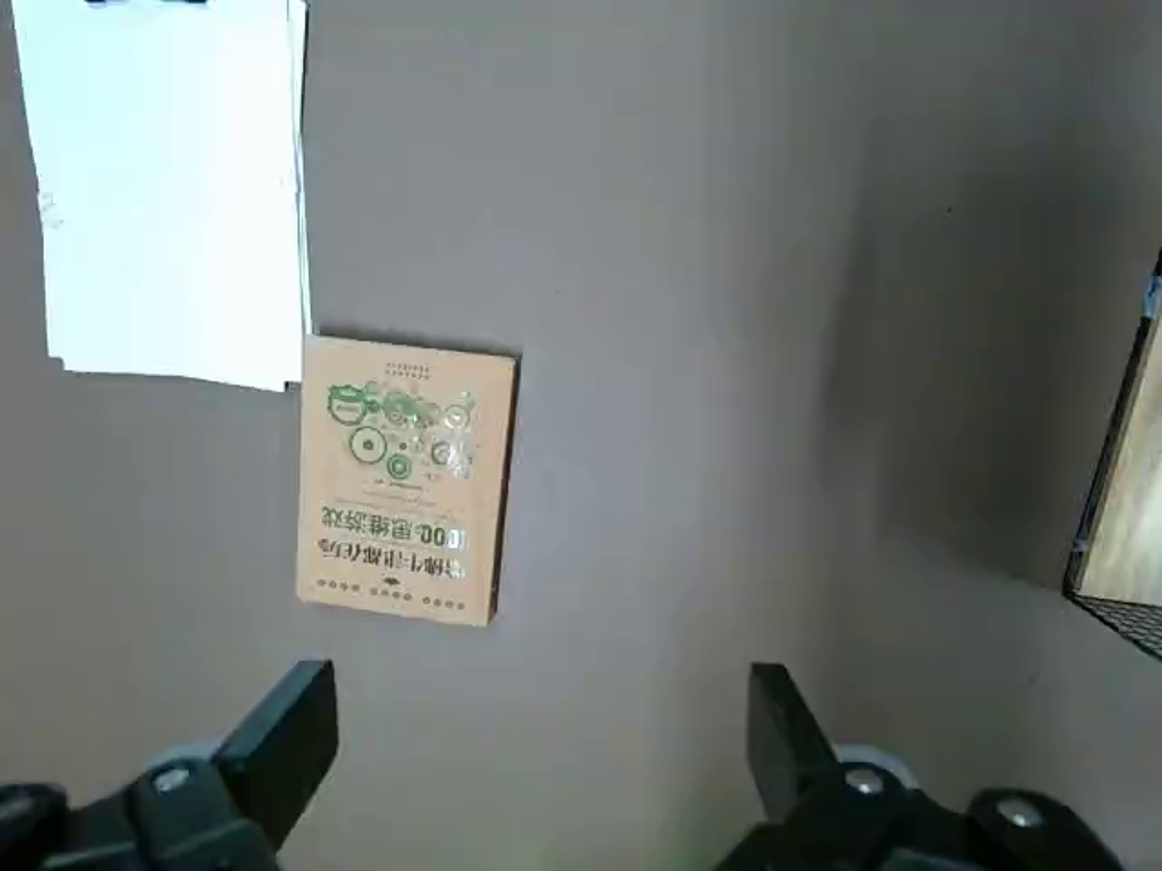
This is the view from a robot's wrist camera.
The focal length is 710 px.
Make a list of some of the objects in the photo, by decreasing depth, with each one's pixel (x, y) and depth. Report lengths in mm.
tan book: [405, 449], 575 mm
clipboard with white paper: [166, 137], 553 mm

